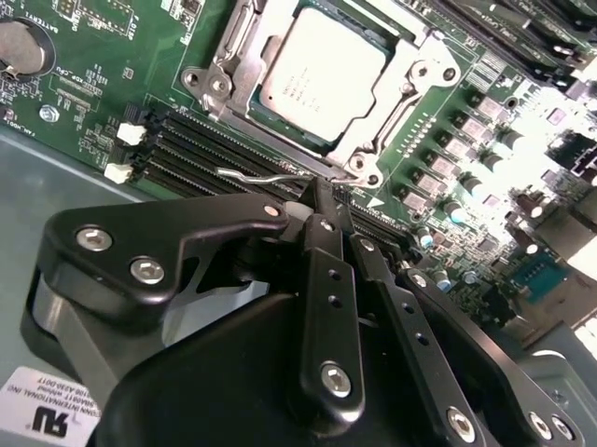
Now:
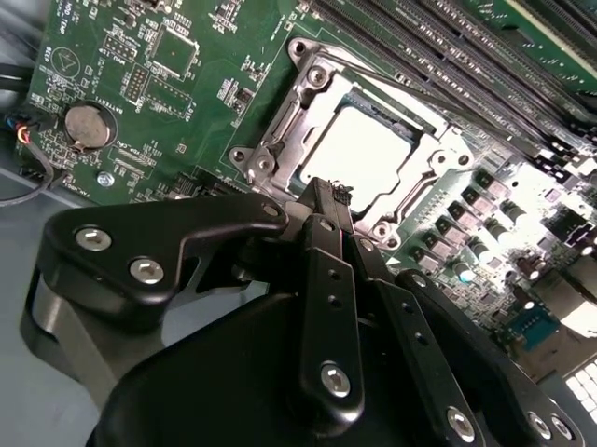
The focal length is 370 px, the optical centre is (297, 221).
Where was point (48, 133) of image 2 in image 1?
out of view
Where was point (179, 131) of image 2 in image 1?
[123, 52]
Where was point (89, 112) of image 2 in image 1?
[17, 28]
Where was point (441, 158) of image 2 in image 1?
[422, 71]
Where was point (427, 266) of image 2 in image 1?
[414, 205]
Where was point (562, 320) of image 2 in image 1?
[570, 261]
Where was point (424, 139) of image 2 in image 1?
[401, 47]
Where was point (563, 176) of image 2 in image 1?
[567, 84]
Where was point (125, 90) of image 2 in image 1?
[57, 3]
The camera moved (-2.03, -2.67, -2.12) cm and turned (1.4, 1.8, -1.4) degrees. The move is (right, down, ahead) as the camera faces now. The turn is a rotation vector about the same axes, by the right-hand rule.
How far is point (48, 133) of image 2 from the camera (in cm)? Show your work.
In image 1: out of view, so can't triangulate
Depth by eye ≈ 17.6 cm
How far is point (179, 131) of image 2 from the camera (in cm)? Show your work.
In image 1: (123, 52)
Lens distortion: small
Corrected for the turn = (123, 52) rotated by (-1.4, -1.8, 1.4) degrees = (115, 56)
Disparity in y = 56 − 131 = -75 px
Pixels from centre = 56 − 221 = -165 px
Depth = (focal length × move down − pixels from centre × move ahead) / disparity = (370 × (-2.67) − (-165) × (-2.12)) / (-75) = (-987.9 − 349.8) / (-75) = -1337.7 / (-75) = 17.8 cm
